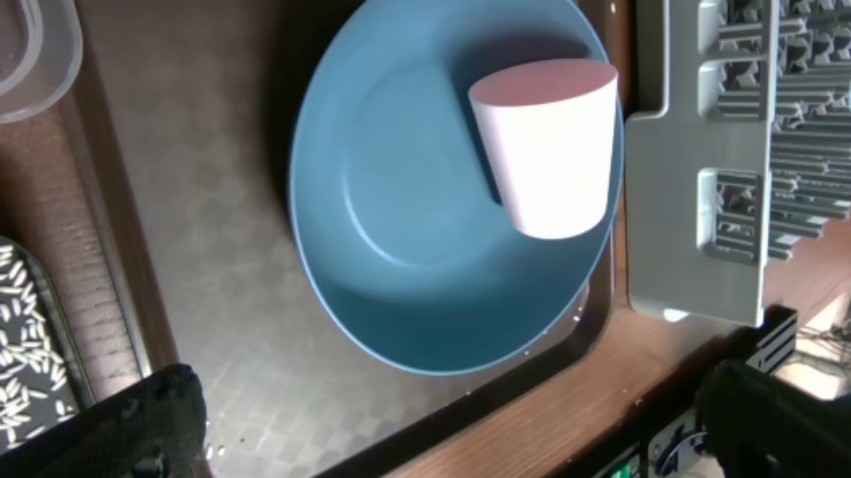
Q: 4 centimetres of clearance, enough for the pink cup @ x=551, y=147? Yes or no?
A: no
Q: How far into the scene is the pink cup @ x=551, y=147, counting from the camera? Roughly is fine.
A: 26 centimetres
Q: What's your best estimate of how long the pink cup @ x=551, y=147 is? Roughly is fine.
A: 10 centimetres
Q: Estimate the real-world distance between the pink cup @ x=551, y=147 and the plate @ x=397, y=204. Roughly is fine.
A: 9 centimetres
